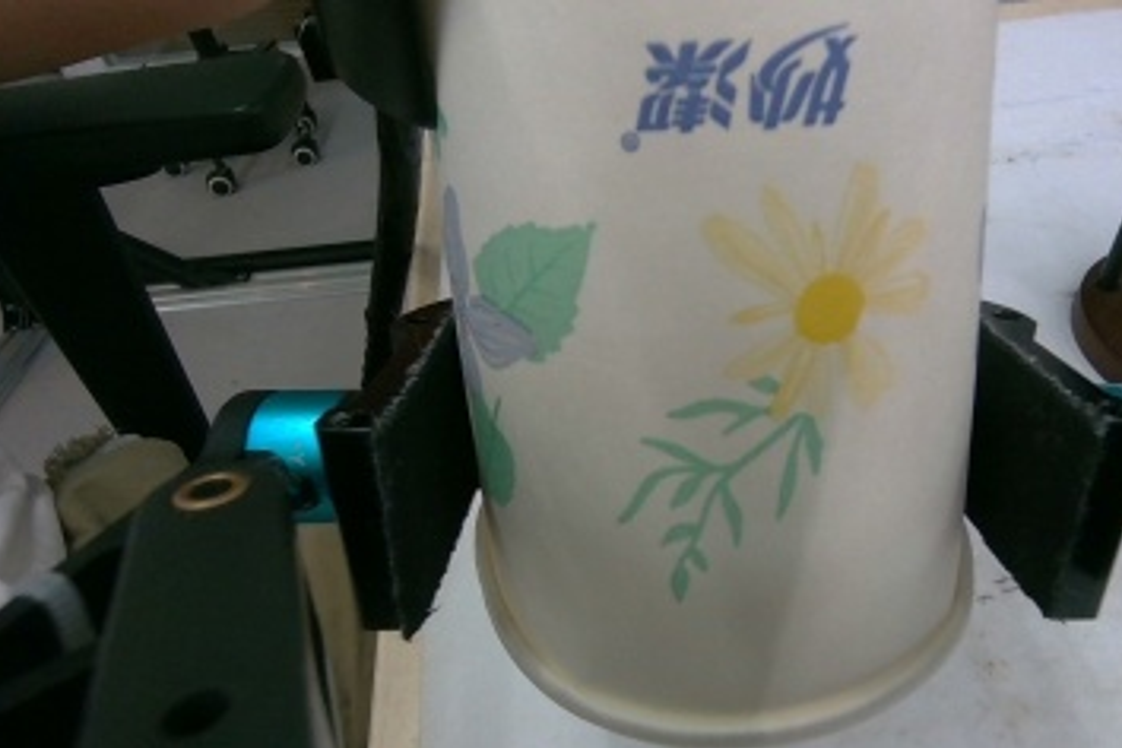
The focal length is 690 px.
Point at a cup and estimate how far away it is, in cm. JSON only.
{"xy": [724, 318], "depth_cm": 6.8}
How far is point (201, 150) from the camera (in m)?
0.349
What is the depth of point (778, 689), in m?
0.083
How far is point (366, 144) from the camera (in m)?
2.081
